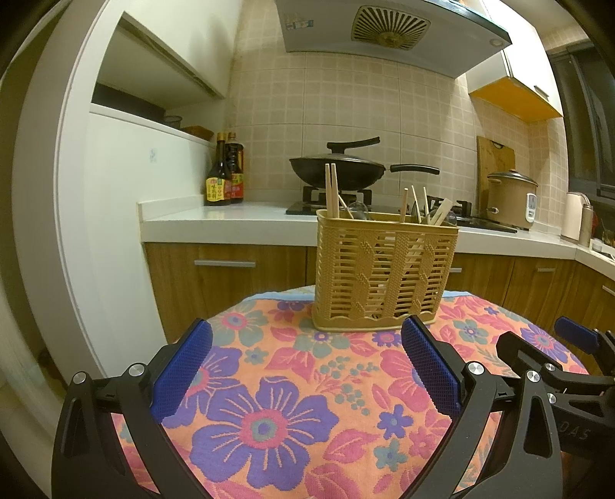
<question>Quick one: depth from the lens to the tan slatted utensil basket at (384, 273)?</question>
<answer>I'd estimate 27.3 cm.</answer>
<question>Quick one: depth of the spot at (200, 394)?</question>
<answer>I'd estimate 17.9 cm.</answer>
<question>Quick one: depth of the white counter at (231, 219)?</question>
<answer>I'd estimate 45.7 cm.</answer>
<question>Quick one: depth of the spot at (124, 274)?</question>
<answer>I'd estimate 40.7 cm.</answer>
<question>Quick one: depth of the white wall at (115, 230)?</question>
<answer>I'd estimate 37.6 cm.</answer>
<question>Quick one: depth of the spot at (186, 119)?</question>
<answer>I'd estimate 89.8 cm.</answer>
